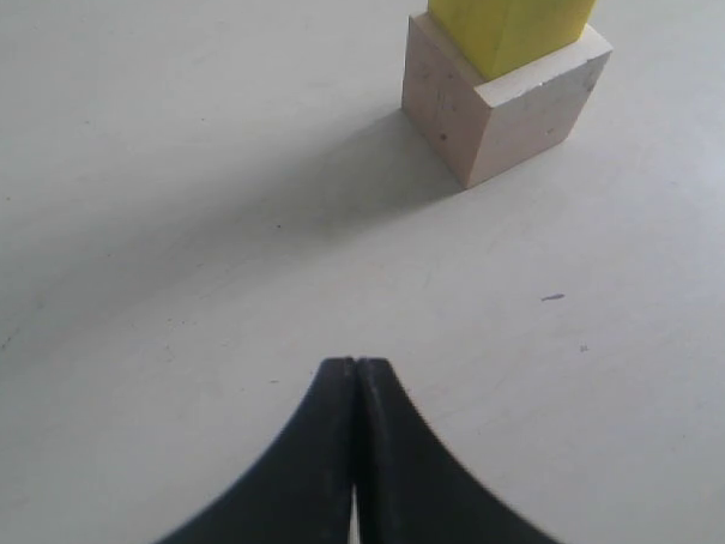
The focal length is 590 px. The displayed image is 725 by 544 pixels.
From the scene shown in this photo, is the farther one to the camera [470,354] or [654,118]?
[654,118]

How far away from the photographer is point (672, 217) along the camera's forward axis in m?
0.361

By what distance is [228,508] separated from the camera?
69mm

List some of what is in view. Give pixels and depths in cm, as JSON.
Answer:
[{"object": "largest cube", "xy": [501, 106], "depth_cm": 30.2}]

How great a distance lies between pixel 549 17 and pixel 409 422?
0.257 m

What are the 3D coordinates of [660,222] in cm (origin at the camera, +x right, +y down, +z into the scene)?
(17.9, -3.0, 35.9)

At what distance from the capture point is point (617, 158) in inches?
14.91

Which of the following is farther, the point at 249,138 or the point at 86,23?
the point at 86,23

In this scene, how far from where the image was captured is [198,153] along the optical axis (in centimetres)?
37.9

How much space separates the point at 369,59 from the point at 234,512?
0.389 meters

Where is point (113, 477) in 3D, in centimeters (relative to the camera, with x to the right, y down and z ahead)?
(-12.3, 10.1, 29.8)

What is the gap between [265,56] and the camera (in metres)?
0.414

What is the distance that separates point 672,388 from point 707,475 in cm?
4.3

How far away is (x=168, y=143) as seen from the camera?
0.382 meters

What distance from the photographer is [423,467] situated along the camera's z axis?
79 mm

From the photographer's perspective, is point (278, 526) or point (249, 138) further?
point (249, 138)

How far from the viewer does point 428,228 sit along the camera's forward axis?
0.357 m

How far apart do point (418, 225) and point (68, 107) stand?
9.81 inches
